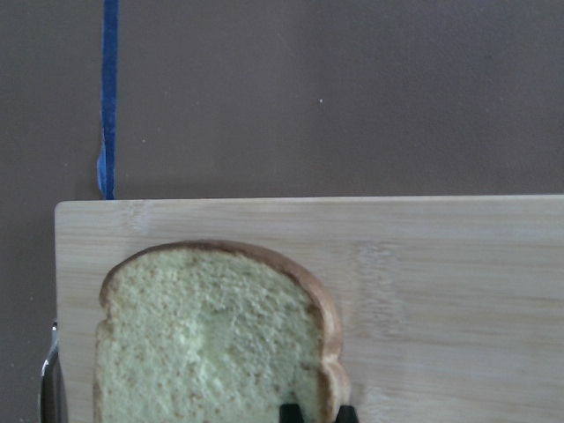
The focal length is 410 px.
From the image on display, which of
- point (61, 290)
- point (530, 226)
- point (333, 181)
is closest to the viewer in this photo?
point (530, 226)

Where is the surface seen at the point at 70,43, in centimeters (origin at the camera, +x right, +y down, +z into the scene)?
(-11.9, -9.3, 22.6)

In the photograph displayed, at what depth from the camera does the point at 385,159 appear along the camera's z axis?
0.174 meters

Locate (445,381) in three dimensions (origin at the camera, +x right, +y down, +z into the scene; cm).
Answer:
(6.1, 6.4, 15.3)

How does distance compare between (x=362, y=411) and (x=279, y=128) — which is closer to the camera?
(x=362, y=411)

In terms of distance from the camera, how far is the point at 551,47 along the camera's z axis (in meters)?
0.154

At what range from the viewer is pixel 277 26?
188 millimetres

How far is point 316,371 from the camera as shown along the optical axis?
0.452 feet

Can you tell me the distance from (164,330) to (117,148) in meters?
0.109

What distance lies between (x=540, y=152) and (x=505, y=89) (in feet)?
0.092

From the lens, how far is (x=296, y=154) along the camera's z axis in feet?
0.613

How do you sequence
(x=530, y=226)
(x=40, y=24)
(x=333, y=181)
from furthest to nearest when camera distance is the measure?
(x=40, y=24)
(x=333, y=181)
(x=530, y=226)

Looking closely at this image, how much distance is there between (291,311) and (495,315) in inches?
2.93

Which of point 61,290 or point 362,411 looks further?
point 61,290

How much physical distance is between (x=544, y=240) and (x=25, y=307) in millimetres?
268

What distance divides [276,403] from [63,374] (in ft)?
0.435

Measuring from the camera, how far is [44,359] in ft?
0.779

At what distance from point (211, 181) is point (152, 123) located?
1.80 inches

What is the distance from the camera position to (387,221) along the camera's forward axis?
15.9 cm

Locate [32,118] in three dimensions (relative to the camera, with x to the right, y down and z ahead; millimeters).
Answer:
(-146, -53, 237)

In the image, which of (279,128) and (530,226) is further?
(279,128)

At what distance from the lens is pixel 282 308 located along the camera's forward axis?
14.2cm

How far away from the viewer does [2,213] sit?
9.69 inches
